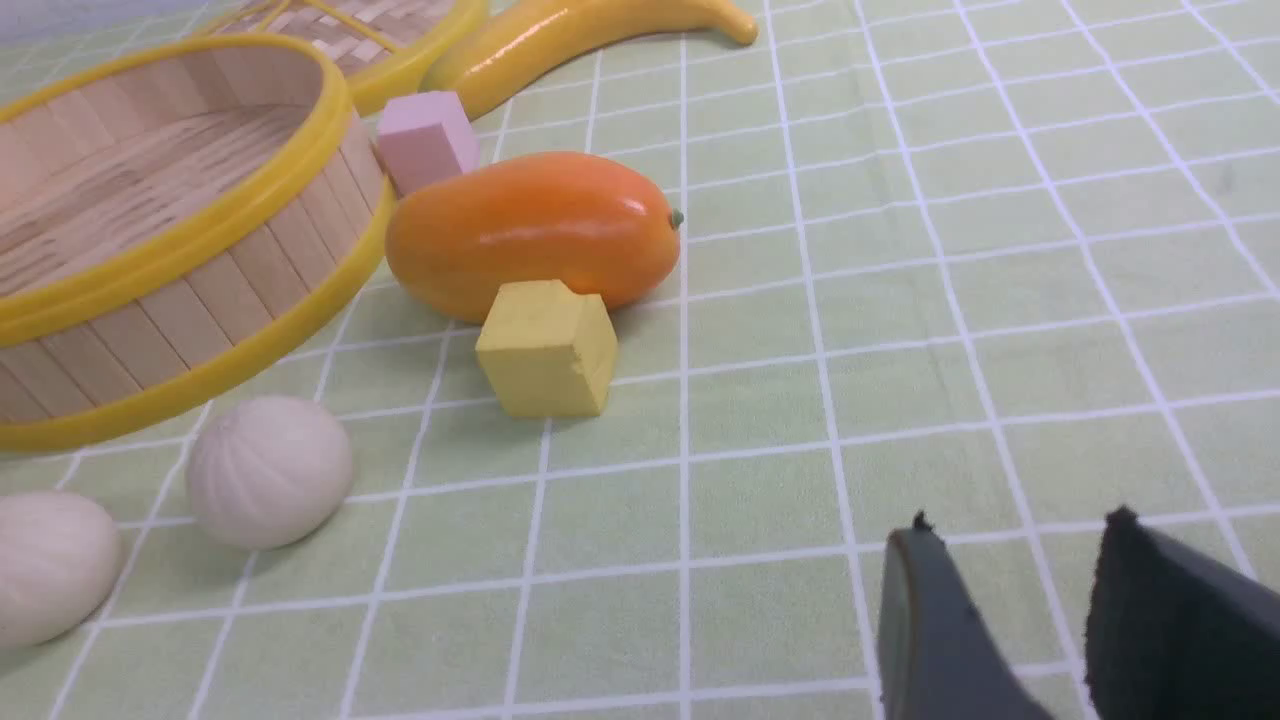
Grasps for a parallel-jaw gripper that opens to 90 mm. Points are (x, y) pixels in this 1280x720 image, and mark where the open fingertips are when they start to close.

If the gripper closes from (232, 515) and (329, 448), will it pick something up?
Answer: No

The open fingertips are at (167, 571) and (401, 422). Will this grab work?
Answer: Yes

